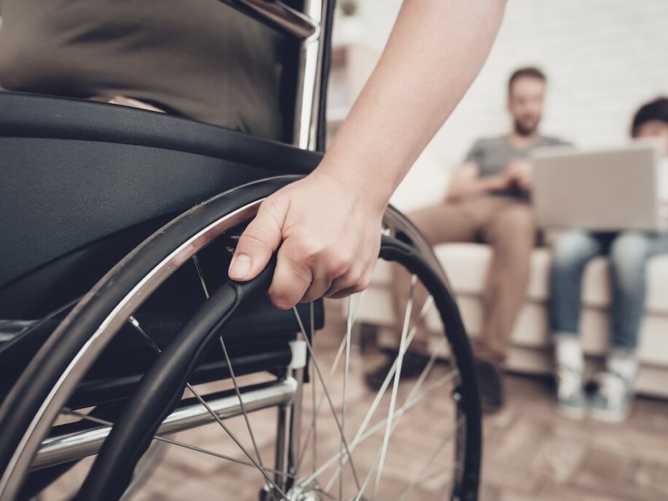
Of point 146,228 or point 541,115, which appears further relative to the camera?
point 541,115

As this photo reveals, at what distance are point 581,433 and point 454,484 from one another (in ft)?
2.79

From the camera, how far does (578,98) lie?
101 inches

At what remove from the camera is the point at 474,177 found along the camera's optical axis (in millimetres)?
2271

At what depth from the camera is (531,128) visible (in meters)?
2.30

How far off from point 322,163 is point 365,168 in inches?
1.3

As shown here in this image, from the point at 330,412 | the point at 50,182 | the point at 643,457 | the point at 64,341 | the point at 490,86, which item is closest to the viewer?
the point at 64,341

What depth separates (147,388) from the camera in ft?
0.97

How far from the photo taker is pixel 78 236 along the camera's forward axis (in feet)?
1.13

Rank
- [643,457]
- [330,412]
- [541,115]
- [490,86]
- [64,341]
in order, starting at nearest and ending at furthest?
[64,341] → [643,457] → [330,412] → [541,115] → [490,86]

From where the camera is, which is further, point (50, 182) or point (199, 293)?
point (199, 293)

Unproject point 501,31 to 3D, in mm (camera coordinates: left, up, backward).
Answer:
(-896, 1169, -2675)

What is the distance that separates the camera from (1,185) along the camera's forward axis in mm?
309

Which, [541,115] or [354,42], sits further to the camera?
[354,42]

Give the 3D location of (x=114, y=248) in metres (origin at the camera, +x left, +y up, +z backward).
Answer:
(0.16, 0.00, -0.37)

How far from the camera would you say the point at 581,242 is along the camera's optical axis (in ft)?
5.39

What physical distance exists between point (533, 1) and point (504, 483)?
2.52 metres

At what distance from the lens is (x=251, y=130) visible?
0.50 meters

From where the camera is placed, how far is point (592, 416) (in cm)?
147

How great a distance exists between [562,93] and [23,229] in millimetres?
2798

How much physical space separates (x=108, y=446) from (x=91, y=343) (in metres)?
0.06

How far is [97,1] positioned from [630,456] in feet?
4.56

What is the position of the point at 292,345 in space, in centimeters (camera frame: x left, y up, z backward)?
(4, -10, -53)
